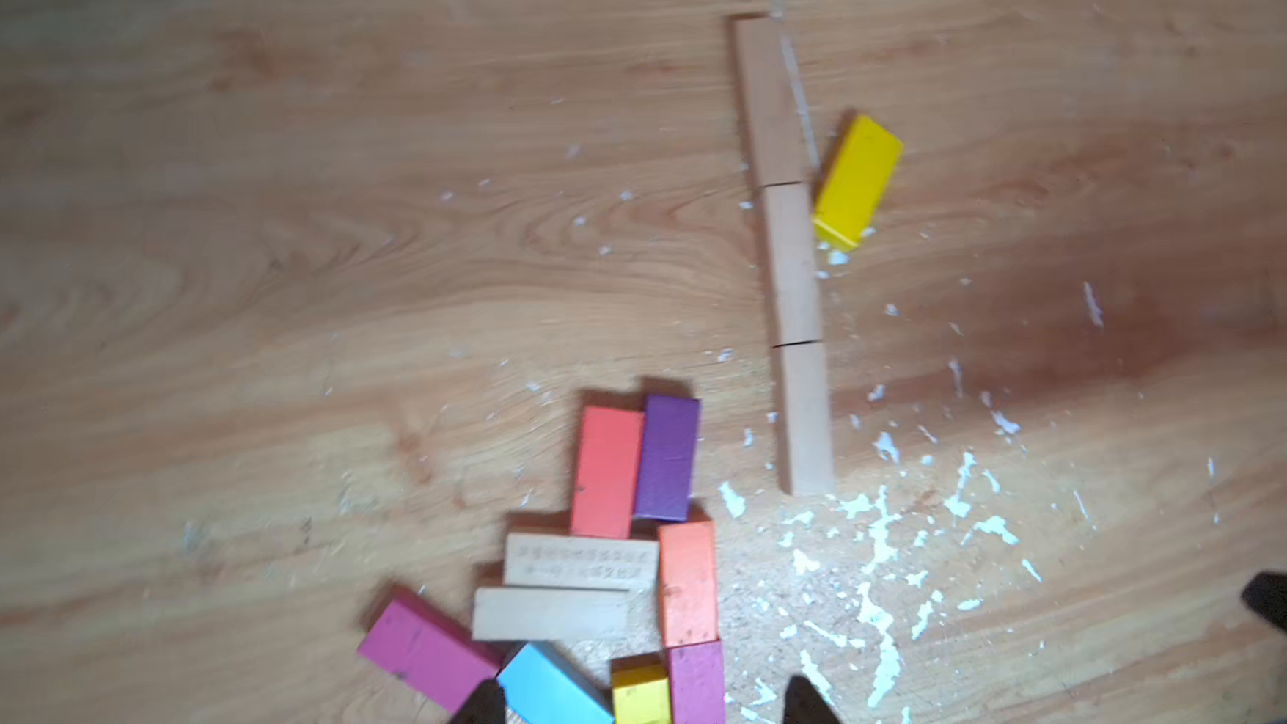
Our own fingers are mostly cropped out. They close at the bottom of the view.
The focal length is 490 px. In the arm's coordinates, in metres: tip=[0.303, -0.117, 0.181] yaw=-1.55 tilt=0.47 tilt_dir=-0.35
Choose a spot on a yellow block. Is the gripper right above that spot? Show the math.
Yellow block: at (856, 183)
Where the gripper would land: (586, 522)
Offset right in the picture ≈ 0.141 m
Offset up in the picture ≈ 0.164 m
Picture right, in the arm's axes = (cos(yaw), sin(yaw)) = (cos(-1.55), sin(-1.55)) = (0.021, -1.000)
Picture up, in the arm's axes = (-sin(yaw), cos(yaw)) = (1.000, 0.021)
Move = offset right × picture right + offset up × picture up = 0.141 × (0.021, -1.000) + 0.164 × (1.000, 0.021) = (0.167, -0.138) m
Goal = tip + move = (0.303, -0.117) + (0.167, -0.138) = (0.470, -0.255) m
Length of the move = √(0.167² + (-0.138)²) = 0.217 m
Lined up (within 0.02 m)? 0.217 ≥ 0.02, so no
